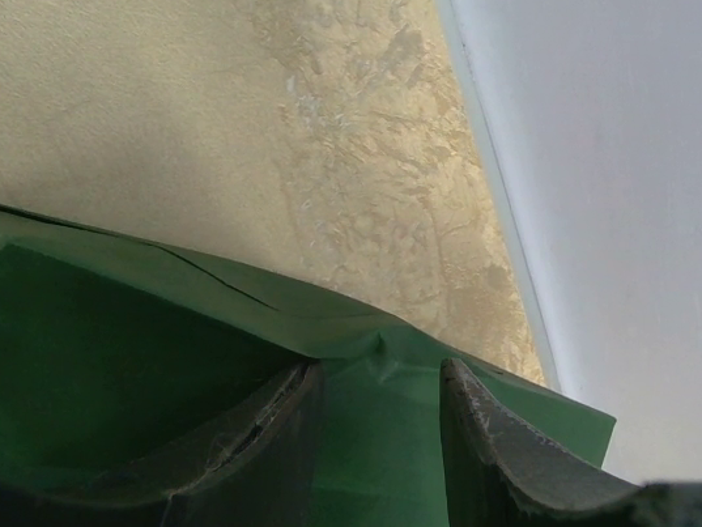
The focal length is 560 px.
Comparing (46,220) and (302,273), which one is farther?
(302,273)

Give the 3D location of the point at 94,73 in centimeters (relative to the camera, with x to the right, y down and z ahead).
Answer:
(-7.6, -5.6, 17.6)

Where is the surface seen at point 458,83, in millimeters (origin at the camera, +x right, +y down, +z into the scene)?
(51, -85, 263)

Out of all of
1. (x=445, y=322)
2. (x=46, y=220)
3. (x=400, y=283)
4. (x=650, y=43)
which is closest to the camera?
(x=46, y=220)

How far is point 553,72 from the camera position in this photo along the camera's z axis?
9.98 inches

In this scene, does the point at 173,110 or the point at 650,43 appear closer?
the point at 173,110

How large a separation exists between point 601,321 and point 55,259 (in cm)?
28.9

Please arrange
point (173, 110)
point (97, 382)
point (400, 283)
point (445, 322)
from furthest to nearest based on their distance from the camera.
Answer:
point (445, 322) > point (400, 283) > point (173, 110) > point (97, 382)

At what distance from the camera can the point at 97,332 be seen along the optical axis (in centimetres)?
12.4

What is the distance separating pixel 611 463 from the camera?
0.387 metres

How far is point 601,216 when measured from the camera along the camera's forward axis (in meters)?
0.277

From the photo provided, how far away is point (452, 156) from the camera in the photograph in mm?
267

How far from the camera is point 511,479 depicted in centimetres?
7.0

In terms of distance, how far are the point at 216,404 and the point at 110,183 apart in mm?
86

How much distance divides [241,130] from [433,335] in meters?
0.137

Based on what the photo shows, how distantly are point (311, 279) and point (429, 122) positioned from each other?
9.0 cm

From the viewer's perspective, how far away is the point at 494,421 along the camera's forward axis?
96mm

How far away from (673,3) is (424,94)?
10.3cm

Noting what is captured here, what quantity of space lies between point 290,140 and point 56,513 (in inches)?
7.30

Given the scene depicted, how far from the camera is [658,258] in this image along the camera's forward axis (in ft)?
0.864

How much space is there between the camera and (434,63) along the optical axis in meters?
0.251

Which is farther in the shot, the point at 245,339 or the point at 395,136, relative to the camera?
the point at 395,136

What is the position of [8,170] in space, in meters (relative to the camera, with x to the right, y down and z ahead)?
(-0.096, -0.026, 0.168)
